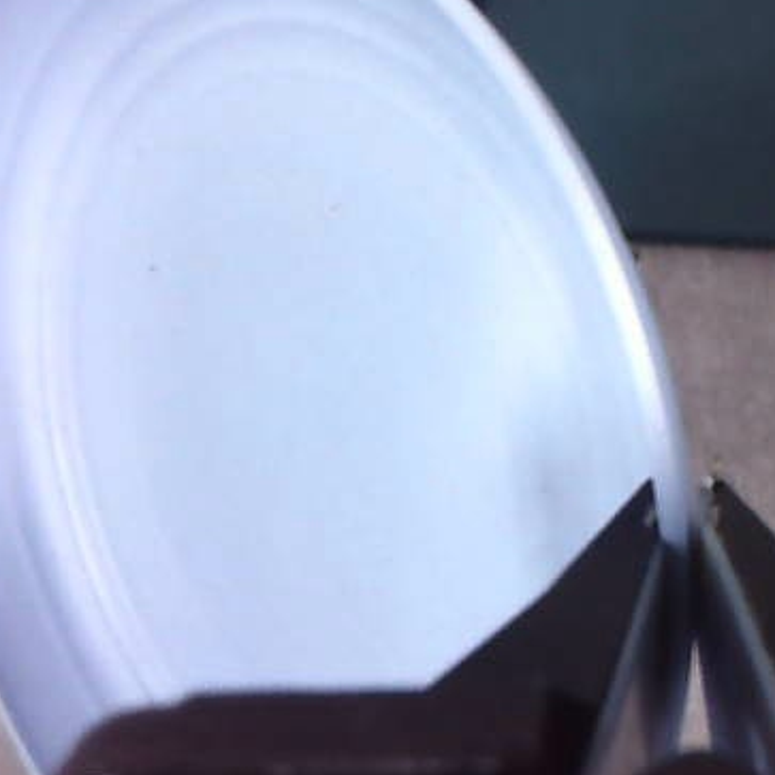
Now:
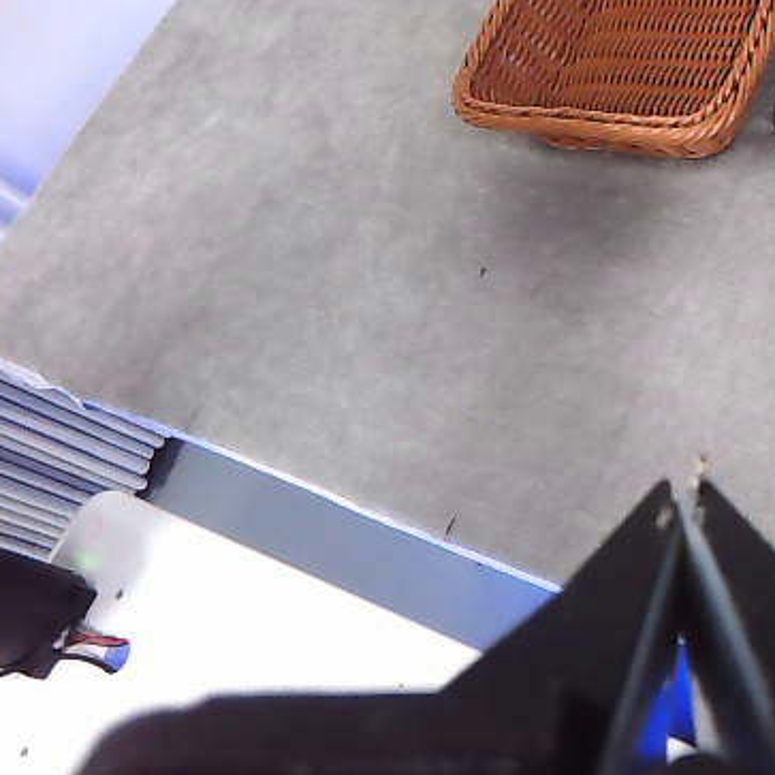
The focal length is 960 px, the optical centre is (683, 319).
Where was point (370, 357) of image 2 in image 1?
out of view
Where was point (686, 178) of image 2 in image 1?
hidden
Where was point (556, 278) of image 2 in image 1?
hidden
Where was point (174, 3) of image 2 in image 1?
out of view
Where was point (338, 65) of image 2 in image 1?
out of view
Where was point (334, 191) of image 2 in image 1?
out of view
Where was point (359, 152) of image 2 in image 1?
out of view
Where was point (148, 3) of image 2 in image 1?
out of view
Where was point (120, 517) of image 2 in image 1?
out of view
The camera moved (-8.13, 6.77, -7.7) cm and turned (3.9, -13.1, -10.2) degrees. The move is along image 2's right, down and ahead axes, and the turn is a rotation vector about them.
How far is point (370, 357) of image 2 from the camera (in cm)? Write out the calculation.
Match in image 1: out of view, so can't triangulate
Depth ≈ 57.0 cm
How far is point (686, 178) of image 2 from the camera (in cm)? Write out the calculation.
Match in image 1: hidden, so can't triangulate
Depth ≈ 54.4 cm
